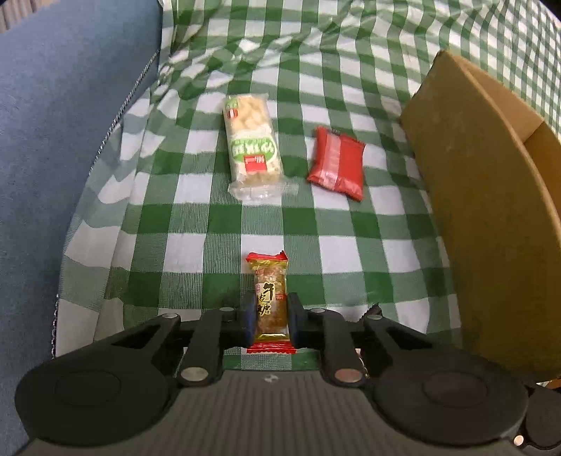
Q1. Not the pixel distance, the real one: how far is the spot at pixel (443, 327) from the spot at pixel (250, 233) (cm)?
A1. 18.7 centimeters

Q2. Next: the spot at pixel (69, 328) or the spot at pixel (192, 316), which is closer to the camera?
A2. The spot at pixel (69, 328)

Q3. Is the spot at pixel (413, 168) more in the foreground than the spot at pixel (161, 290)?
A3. No

